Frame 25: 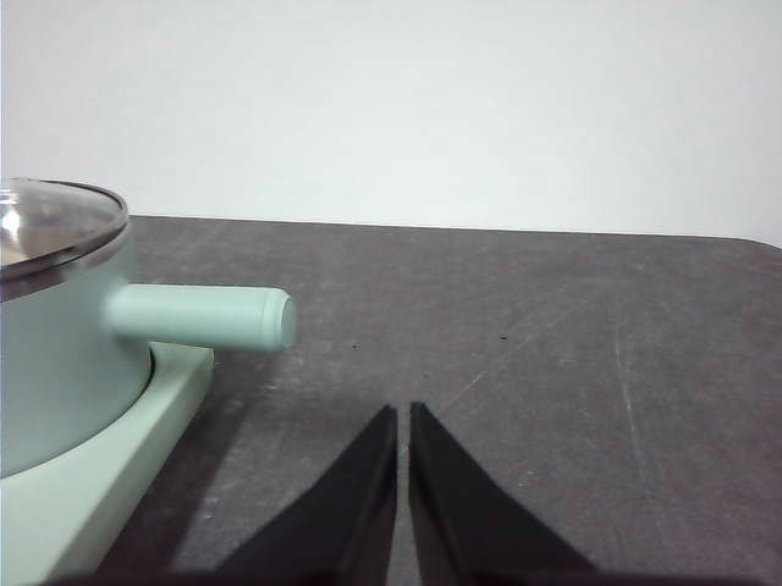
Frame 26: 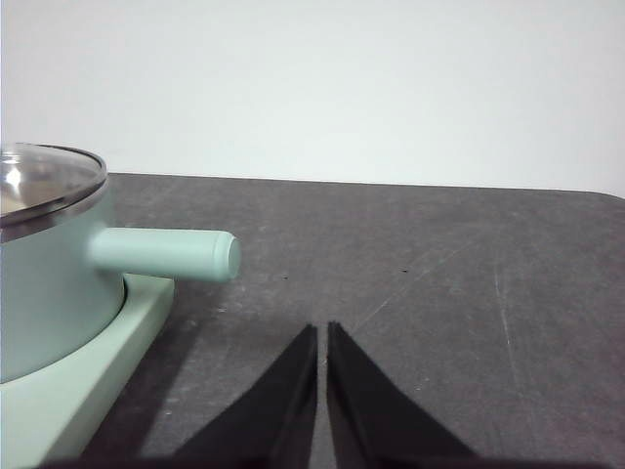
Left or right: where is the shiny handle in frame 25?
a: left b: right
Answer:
a
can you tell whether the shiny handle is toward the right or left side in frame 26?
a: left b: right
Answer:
a
